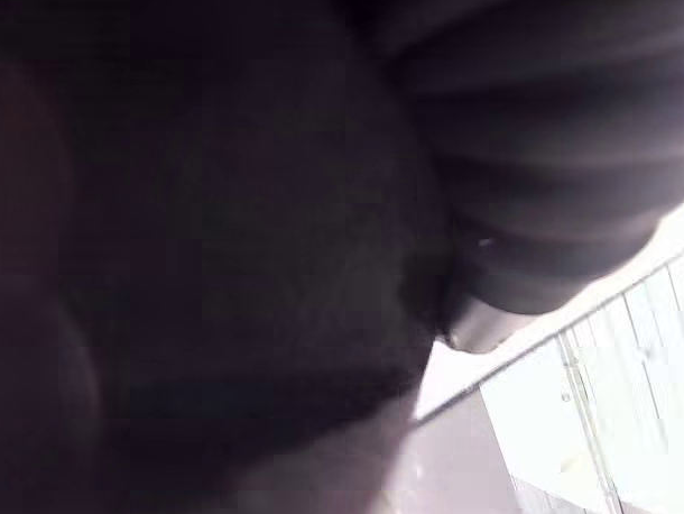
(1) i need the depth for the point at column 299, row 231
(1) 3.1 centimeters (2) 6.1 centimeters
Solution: 2
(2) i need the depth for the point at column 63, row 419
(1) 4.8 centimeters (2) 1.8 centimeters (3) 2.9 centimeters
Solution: 1
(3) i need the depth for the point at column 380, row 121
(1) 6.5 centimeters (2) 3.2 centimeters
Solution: 1
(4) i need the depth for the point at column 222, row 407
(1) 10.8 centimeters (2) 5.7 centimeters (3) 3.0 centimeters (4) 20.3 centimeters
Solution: 2
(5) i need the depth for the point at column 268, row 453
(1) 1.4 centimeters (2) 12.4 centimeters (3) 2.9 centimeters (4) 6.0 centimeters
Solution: 4
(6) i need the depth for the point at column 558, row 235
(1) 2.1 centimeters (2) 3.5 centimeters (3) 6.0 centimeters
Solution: 3
